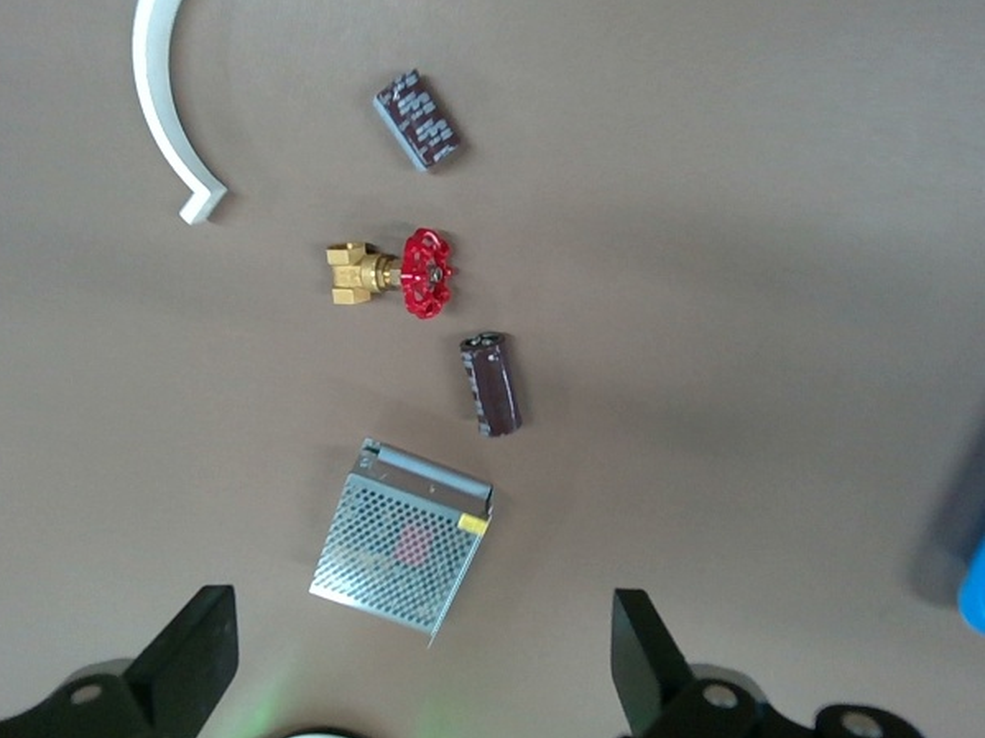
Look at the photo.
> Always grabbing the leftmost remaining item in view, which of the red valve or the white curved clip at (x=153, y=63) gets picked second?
The red valve.
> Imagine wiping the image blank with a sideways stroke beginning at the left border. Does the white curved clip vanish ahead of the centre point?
Yes.
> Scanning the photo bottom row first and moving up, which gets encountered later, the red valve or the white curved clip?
The white curved clip.
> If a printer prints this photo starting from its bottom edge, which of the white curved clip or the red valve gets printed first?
The red valve.
